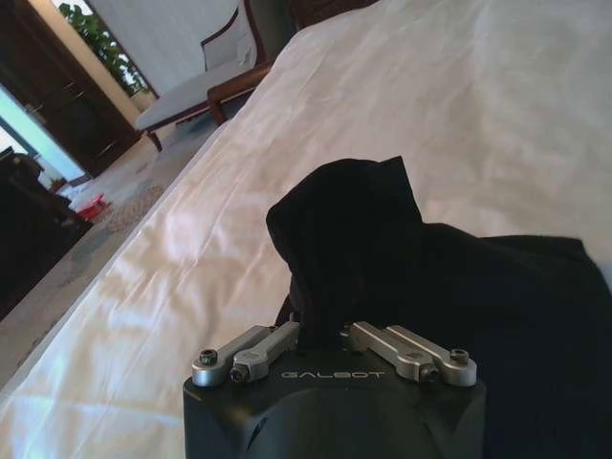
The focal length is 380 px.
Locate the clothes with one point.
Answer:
(354,225)

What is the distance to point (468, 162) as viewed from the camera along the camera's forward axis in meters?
0.451

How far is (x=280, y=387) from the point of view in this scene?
117 millimetres

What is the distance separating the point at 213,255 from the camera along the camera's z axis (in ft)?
1.796

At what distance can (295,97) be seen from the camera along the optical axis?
887 mm

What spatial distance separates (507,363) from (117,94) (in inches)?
213.61

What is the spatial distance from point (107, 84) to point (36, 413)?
506.1cm

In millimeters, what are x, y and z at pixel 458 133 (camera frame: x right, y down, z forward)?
(208, -131, 495)

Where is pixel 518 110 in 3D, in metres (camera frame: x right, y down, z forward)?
(0.272, -0.153, 0.466)

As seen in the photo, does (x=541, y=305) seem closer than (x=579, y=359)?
No

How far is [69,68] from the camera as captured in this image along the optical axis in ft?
13.870

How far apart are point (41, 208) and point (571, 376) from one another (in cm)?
365.0

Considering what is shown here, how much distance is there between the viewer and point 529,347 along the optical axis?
0.244 meters

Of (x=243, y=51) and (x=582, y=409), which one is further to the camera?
(x=243, y=51)

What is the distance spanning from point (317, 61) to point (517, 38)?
54.7cm

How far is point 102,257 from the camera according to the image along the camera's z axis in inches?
100.26

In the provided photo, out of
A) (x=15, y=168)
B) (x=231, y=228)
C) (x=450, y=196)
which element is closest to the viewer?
(x=450, y=196)

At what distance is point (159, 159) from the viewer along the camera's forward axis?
3683mm
